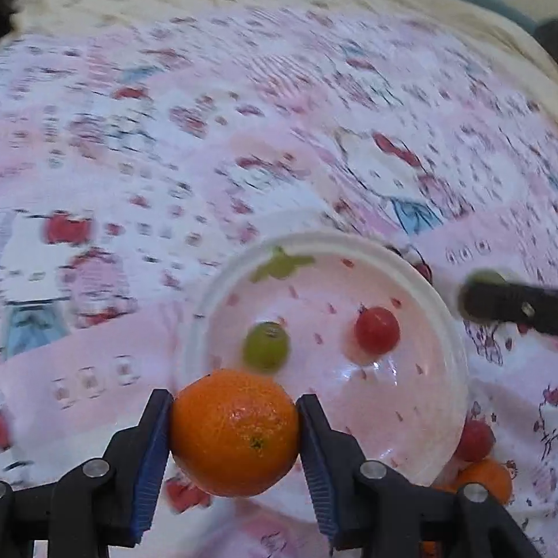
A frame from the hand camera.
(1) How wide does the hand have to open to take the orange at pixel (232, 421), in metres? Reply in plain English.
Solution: The real-world width of the orange at pixel (232, 421) is close to 0.038 meters.
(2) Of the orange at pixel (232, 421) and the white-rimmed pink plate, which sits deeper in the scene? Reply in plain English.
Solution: Looking at the orange at pixel (232, 421) and the white-rimmed pink plate, the one further back is the white-rimmed pink plate.
